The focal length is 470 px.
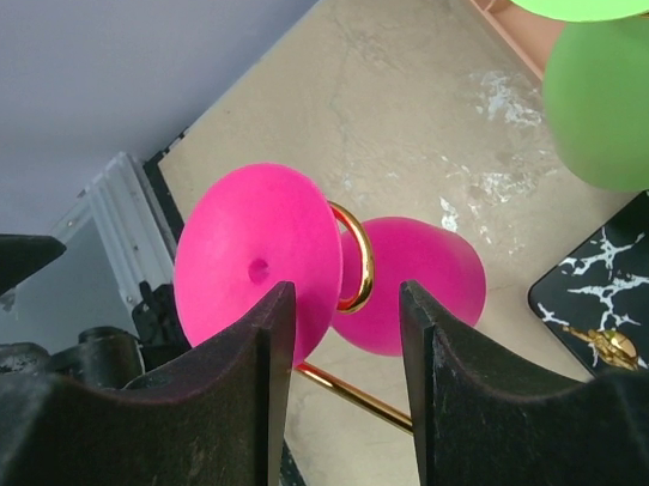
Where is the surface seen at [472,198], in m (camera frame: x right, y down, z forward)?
(0.130, -0.039, 0.407)

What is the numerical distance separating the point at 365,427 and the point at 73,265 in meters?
0.47

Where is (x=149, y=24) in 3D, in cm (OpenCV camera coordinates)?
(-18.2, -22.7, 49.1)

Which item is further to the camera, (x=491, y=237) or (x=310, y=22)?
(x=310, y=22)

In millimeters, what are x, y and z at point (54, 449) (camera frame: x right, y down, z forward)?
(-20, 15, 36)

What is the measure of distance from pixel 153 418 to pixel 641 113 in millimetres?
211

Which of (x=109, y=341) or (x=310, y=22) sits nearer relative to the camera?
(x=109, y=341)

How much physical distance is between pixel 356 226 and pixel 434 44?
0.35 meters

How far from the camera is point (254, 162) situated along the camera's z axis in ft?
1.74

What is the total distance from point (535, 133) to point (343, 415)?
309mm

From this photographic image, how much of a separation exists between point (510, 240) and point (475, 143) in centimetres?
9.2

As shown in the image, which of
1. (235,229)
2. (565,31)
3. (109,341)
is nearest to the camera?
(235,229)

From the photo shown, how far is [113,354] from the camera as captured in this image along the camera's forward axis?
424 millimetres

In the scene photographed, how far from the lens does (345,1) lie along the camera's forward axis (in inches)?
19.44

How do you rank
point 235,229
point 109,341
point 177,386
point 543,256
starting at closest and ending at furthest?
point 177,386, point 235,229, point 543,256, point 109,341

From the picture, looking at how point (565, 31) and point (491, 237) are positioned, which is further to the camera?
point (491, 237)

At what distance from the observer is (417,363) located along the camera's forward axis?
0.11 m

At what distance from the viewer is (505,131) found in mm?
398

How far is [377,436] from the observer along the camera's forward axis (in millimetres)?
428

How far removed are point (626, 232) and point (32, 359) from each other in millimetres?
374

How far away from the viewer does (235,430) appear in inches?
2.86

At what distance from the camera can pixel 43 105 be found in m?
0.52

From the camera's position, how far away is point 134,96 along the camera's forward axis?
0.56 m
